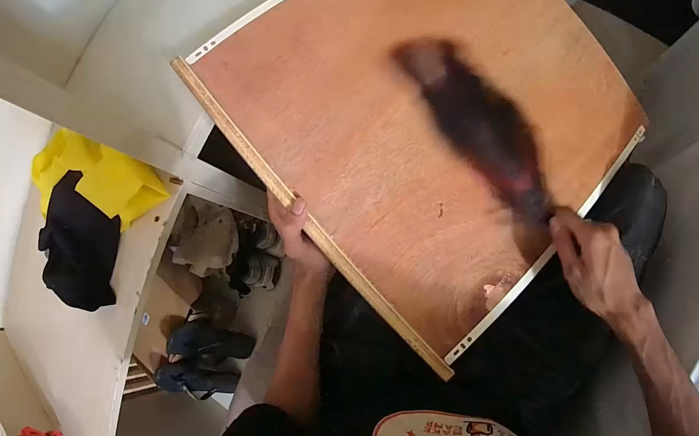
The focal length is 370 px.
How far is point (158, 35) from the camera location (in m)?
0.539

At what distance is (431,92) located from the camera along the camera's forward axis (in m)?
0.363

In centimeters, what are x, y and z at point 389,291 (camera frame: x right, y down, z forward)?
(3.9, 7.3, 35.6)

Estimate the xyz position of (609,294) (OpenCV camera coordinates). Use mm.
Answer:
(244, 73, 275)

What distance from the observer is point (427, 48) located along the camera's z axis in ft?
1.160

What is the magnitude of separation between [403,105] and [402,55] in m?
0.057

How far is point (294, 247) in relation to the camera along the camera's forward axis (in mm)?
348

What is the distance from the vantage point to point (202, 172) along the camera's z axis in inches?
17.43

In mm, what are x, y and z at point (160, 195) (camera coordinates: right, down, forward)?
(-222, -26, 384)

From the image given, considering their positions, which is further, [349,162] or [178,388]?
[178,388]

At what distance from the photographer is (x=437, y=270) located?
0.360 m

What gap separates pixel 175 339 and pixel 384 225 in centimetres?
71.5

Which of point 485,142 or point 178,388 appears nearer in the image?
point 485,142

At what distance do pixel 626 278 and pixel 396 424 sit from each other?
10.36 inches

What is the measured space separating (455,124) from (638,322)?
0.920ft

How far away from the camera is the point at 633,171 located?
36.7 centimetres

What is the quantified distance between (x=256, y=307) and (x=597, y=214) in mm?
784

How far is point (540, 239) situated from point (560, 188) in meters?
0.071

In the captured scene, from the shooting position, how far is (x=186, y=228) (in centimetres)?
91.5

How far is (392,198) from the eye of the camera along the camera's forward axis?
359mm
